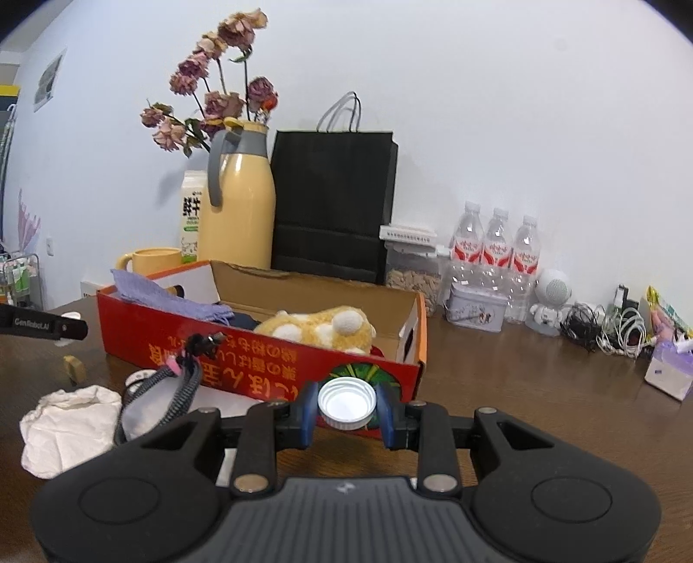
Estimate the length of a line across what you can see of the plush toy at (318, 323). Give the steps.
Real size ≈ 8.5 cm
Endpoints: (274, 316), (375, 334)
Size in pixels = √((375 - 274)² + (334 - 316)²) = 103 px
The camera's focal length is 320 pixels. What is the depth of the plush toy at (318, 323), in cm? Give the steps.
Depth = focal length · real size / size in pixels = 320 · 8.5 / 103 = 26.4 cm
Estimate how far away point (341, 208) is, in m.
0.582
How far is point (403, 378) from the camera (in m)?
0.215
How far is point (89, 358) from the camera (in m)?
0.269
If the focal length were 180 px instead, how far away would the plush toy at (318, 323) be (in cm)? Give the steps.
Depth = focal length · real size / size in pixels = 180 · 8.5 / 103 = 14.9 cm
